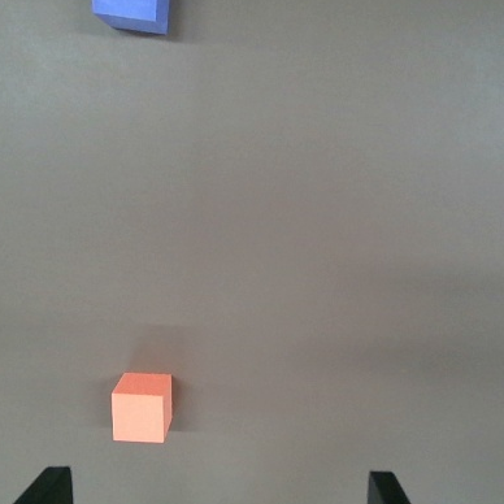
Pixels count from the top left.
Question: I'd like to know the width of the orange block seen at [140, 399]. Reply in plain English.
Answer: The width across the orange block seen at [140, 399] works out to 7.0 cm.

